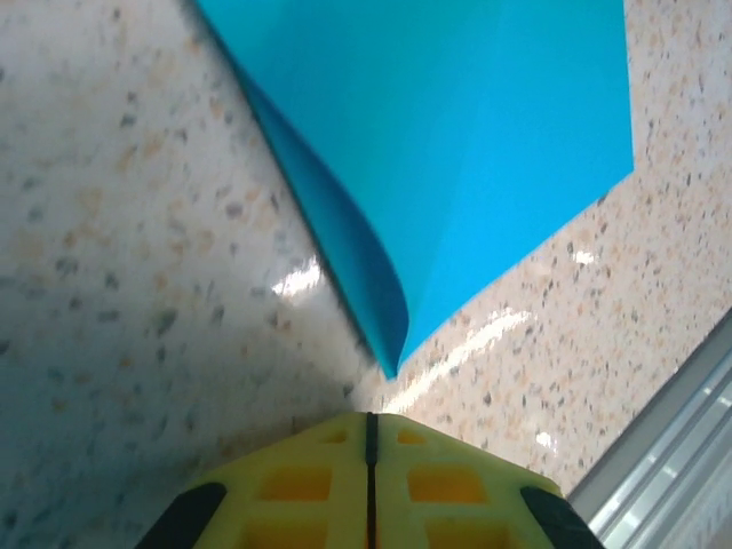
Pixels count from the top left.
The sheet @ 482,138 sits 94 mm from the camera.
The point at 109,295 sits 65 mm from the camera.
The point at 426,352 sits 102 mm from the camera.
The point at 460,243 sits 98 mm from the camera.
The point at 277,236 sits 76 mm from the camera.
